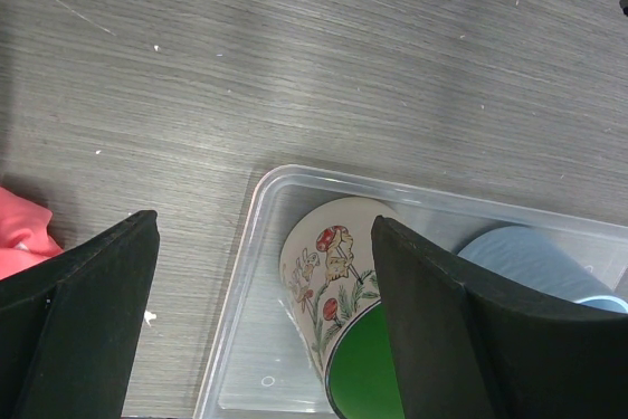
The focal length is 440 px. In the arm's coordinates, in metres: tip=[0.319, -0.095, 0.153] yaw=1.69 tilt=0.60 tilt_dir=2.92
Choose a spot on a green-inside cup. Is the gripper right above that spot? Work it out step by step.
Green-inside cup: pixel (361, 379)
Spot straight below the gripper: (219, 130)
Error right in the picture ~ 0.062 m
Error up in the picture ~ -0.118 m
Picture right, in the arm's axes = (cos(yaw), sin(yaw)) = (cos(1.69), sin(1.69)) = (-0.119, 0.993)
Picture up, in the arm's axes = (-sin(yaw), cos(yaw)) = (-0.993, -0.119)
Move = error right * picture right + error up * picture up = 0.062 * (-0.119, 0.993) + (-0.118) * (-0.993, -0.119) = (0.110, 0.076) m
New position = tip + move = (0.319, -0.095) + (0.110, 0.076) = (0.429, -0.019) m
Length of the move = sqrt(0.110**2 + 0.076**2) = 0.134 m
Lined up (within 0.02 m)? 0.134 >= 0.02, so no
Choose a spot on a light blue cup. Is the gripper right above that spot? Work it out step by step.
Light blue cup: pixel (514, 253)
Spot straight below the gripper: (219, 130)
Error right in the picture ~ 0.210 m
Error up in the picture ~ -0.093 m
Picture right, in the arm's axes = (cos(yaw), sin(yaw)) = (cos(1.69), sin(1.69)) = (-0.119, 0.993)
Picture up, in the arm's axes = (-sin(yaw), cos(yaw)) = (-0.993, -0.119)
Move = error right * picture right + error up * picture up = 0.210 * (-0.119, 0.993) + (-0.093) * (-0.993, -0.119) = (0.067, 0.220) m
New position = tip + move = (0.319, -0.095) + (0.067, 0.220) = (0.386, 0.125) m
Length of the move = sqrt(0.067**2 + 0.220**2) = 0.230 m
Lined up (within 0.02 m)? 0.230 >= 0.02, so no
